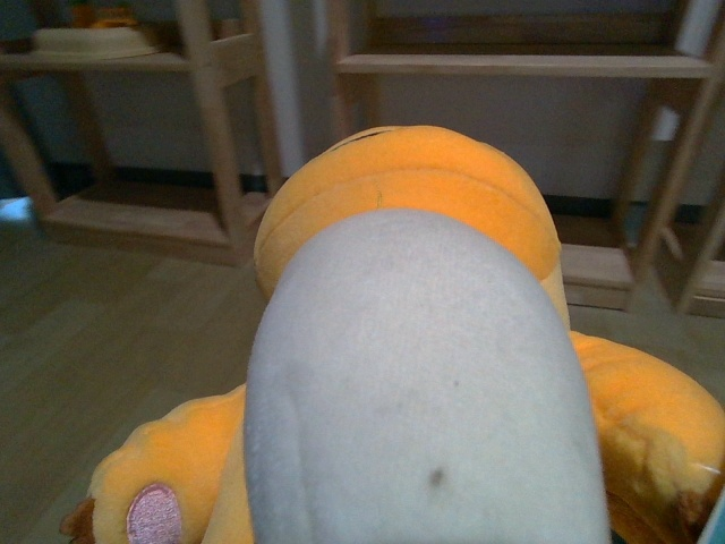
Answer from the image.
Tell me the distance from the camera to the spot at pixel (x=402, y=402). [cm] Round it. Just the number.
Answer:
6
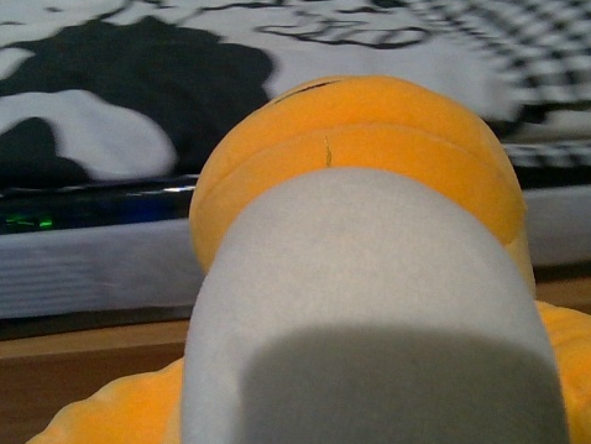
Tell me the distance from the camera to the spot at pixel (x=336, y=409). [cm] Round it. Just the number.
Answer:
7
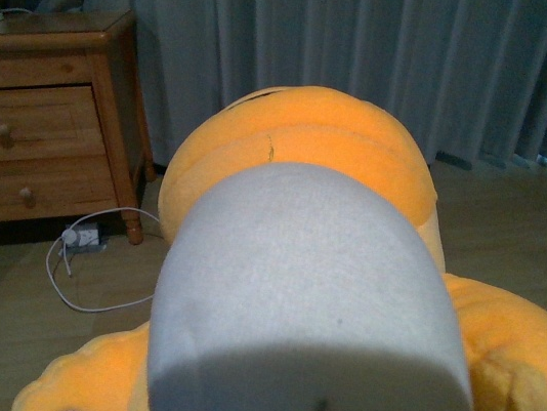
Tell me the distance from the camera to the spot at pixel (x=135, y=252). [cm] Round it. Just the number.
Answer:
96
